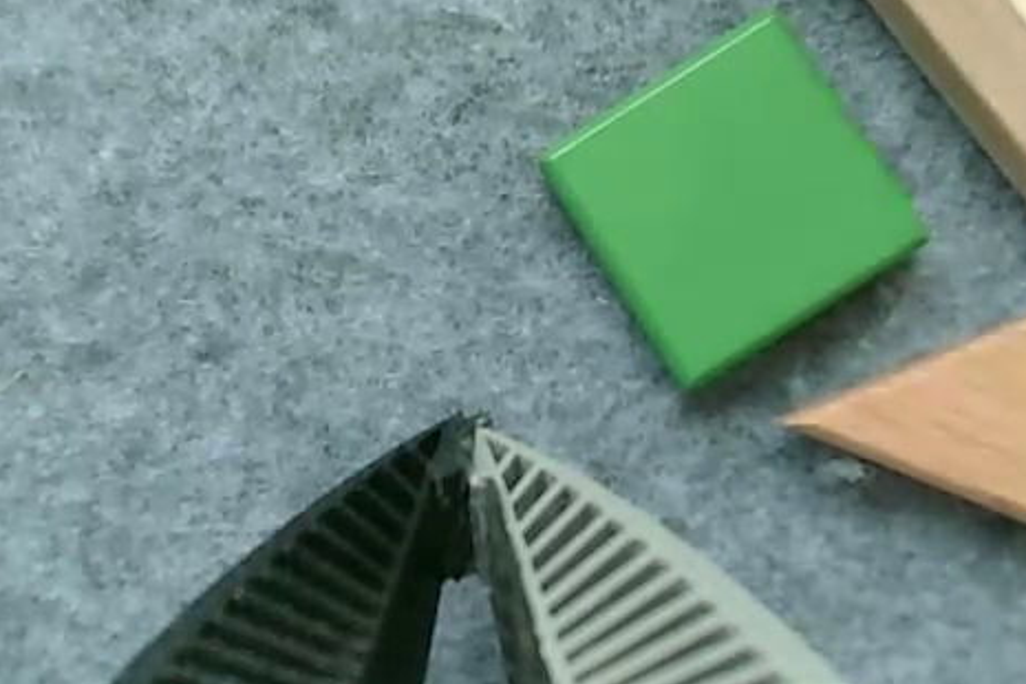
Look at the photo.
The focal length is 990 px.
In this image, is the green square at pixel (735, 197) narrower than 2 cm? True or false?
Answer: False.
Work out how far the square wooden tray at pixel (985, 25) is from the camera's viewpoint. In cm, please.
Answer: Close to 12.1 cm.
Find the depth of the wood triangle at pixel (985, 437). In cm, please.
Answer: Maybe 11.7 cm.
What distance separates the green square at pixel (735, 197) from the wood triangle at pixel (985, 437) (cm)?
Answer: Close to 4.0 cm.
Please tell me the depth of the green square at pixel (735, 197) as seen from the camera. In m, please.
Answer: It's 0.122 m away.
